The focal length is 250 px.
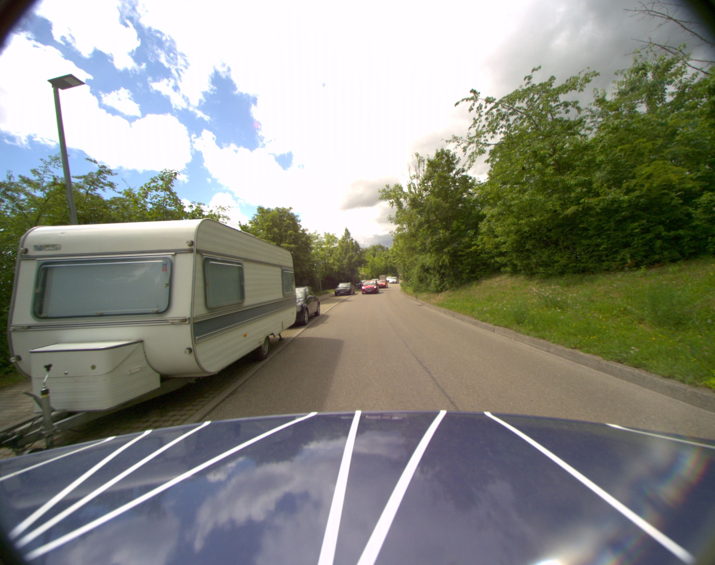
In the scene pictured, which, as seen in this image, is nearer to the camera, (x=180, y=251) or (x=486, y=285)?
(x=180, y=251)

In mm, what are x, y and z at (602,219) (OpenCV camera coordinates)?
(6912, -1863, 7124)

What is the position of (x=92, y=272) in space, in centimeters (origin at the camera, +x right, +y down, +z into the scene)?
(-305, -15, 287)

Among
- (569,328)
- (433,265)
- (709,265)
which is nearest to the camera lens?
(569,328)

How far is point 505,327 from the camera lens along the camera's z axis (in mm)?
6731

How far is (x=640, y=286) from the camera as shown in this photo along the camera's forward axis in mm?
6109

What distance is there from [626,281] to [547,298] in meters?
2.06

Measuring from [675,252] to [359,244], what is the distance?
108ft

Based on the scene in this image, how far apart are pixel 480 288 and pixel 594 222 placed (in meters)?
6.02

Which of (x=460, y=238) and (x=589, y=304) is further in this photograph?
(x=460, y=238)

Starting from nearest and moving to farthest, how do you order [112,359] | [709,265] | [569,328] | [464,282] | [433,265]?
[112,359] → [569,328] → [709,265] → [464,282] → [433,265]

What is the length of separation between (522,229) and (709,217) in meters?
3.75

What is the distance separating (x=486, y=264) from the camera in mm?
13301

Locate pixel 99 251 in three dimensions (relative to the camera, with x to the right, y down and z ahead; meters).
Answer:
(-3.03, -0.40, 2.93)

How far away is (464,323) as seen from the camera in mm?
8774

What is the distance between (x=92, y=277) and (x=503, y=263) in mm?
13163

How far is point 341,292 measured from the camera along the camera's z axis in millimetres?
27545

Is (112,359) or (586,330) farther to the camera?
(586,330)

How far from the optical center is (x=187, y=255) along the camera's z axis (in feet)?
9.53

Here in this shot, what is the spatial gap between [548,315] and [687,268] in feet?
10.7

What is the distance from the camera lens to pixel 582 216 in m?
7.62

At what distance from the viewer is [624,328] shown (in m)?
4.78

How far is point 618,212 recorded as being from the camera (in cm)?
671
